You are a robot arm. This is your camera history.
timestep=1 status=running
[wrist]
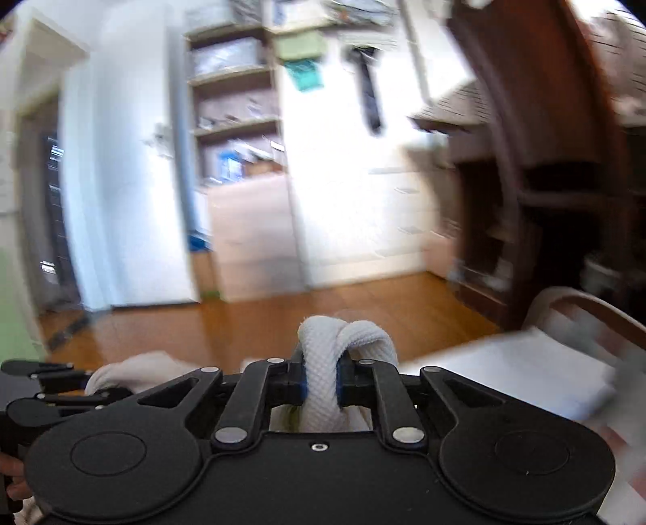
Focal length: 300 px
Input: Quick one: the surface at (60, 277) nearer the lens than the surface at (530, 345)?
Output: no
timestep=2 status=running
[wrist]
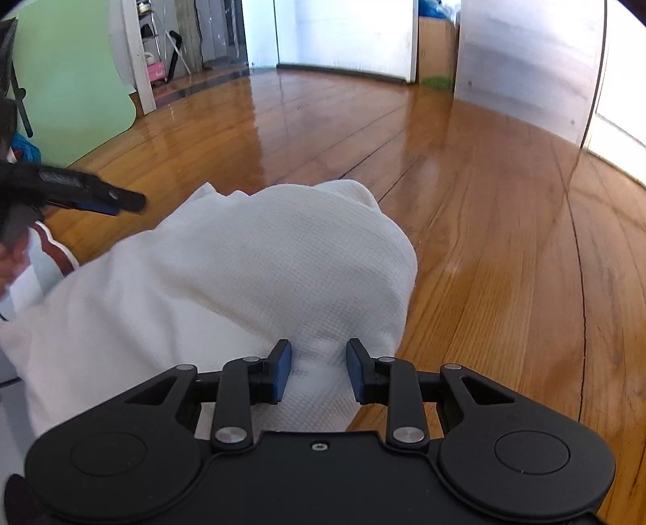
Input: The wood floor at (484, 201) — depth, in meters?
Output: 0.39 metres
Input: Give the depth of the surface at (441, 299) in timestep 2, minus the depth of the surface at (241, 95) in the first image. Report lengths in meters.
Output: -1.14 metres
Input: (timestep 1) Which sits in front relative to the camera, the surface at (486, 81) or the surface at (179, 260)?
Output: the surface at (486, 81)
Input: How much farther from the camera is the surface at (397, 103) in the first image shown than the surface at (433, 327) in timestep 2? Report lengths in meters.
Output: 1.12 metres
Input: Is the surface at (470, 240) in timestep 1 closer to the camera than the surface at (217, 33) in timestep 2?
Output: yes
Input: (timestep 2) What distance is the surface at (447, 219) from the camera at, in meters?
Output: 0.37 metres
